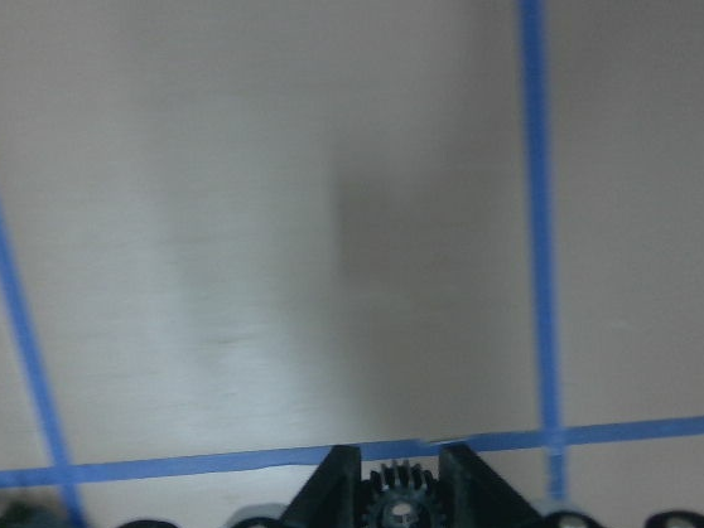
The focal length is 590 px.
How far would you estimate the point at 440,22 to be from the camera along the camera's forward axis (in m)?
0.238

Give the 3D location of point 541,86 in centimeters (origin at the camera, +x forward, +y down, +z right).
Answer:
(24.5, -7.4, 7.9)

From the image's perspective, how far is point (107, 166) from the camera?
25.6 centimetres

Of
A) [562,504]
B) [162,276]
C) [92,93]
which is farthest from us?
[562,504]

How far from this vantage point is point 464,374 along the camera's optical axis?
0.937 feet

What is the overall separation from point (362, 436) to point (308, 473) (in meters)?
0.035

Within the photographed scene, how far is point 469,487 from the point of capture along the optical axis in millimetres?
129

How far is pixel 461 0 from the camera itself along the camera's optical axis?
23.5 centimetres

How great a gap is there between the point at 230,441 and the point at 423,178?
0.532 feet

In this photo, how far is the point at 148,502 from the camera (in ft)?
1.013

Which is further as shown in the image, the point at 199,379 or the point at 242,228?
the point at 199,379

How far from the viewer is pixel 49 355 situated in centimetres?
28.4

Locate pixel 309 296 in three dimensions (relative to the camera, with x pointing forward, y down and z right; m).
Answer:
(0.274, 0.015, -0.020)

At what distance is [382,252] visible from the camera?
0.268 meters

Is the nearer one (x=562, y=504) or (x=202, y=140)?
(x=202, y=140)

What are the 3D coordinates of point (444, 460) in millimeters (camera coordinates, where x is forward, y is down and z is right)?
(146, 49, 23)

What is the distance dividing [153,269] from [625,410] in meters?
0.238

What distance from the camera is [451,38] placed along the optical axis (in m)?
0.239

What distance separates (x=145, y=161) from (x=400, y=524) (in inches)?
7.28

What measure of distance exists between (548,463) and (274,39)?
24.2cm

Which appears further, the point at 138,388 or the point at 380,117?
the point at 138,388

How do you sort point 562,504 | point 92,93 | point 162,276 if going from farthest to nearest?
1. point 562,504
2. point 162,276
3. point 92,93

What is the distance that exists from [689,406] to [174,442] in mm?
258
